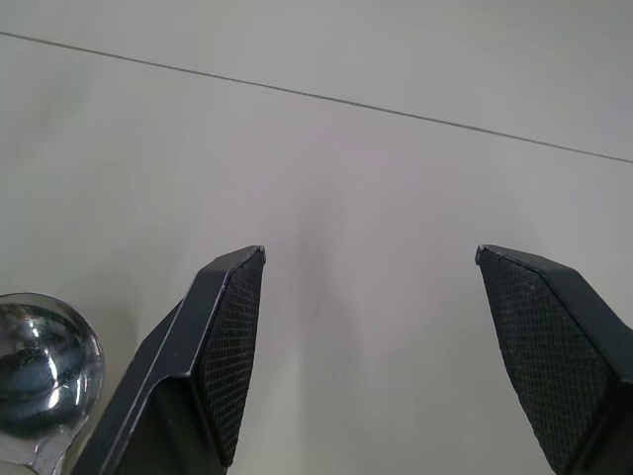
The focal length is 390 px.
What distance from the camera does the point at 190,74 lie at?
23.3cm

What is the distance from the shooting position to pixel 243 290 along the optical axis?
0.08 m

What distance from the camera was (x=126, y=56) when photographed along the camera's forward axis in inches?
9.17

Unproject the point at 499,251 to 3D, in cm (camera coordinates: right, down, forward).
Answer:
(4.5, 0.3, 9.2)

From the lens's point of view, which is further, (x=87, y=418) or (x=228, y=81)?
(x=228, y=81)

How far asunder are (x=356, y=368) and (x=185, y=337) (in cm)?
9.1

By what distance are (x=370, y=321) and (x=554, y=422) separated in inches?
3.40

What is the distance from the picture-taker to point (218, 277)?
0.242 ft

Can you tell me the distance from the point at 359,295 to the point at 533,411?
0.289ft

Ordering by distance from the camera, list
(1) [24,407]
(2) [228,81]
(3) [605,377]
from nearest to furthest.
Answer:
1. (3) [605,377]
2. (1) [24,407]
3. (2) [228,81]

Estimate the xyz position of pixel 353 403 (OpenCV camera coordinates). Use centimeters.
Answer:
(1.4, 5.6, 13.0)

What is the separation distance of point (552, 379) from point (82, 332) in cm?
13.7

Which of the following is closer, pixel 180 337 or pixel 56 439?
pixel 180 337

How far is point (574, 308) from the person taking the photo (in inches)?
2.56

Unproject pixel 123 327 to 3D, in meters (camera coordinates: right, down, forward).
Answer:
(-0.068, 0.033, 0.141)

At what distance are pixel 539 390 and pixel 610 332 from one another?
0.70 inches

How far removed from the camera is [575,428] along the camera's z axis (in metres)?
0.06

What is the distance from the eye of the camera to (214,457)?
0.07 m

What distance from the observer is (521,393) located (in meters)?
0.08

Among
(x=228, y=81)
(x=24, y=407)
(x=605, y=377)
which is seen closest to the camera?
(x=605, y=377)

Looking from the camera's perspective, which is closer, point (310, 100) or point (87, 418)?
point (87, 418)

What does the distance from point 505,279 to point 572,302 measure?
20 mm

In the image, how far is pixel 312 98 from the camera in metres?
0.24
